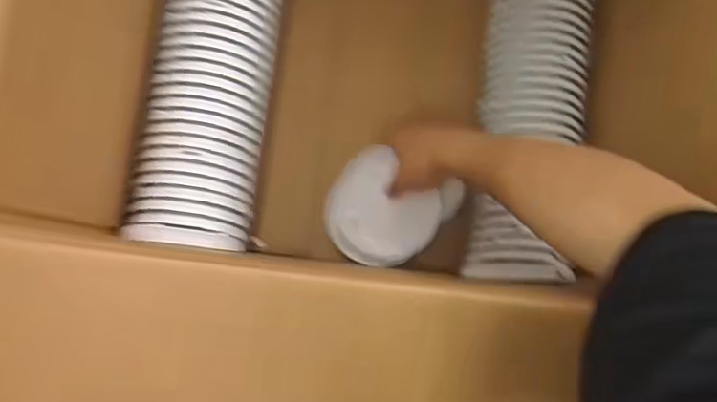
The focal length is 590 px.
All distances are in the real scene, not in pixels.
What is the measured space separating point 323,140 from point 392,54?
0.417 feet

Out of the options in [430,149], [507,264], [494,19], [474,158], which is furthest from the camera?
[494,19]

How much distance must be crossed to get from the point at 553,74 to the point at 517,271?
0.20m

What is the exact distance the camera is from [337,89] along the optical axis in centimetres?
69.1

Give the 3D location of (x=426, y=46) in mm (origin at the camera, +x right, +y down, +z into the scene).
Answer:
(78, -176, 674)

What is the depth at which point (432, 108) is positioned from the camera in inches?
26.08

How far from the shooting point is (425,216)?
0.63 m

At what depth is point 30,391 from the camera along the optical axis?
0.34 metres

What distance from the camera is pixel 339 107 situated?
68.7 centimetres

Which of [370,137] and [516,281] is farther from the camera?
[370,137]

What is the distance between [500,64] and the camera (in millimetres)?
627

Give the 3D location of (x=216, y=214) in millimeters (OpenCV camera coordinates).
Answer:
(-135, 13, 573)

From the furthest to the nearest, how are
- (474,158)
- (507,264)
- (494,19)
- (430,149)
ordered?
(494,19)
(507,264)
(430,149)
(474,158)

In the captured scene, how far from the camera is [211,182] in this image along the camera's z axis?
0.58 metres

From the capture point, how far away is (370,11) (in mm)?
693

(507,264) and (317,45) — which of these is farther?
(317,45)

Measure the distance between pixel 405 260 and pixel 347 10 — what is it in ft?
0.98

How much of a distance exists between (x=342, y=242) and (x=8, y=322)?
37.1 centimetres

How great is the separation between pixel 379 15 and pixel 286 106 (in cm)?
15.0

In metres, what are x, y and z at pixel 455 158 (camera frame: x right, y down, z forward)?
(0.082, -0.036, 0.496)

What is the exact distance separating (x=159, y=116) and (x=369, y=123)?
0.751 ft

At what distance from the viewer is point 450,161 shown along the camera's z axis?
1.651ft

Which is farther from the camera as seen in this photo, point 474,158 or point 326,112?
point 326,112
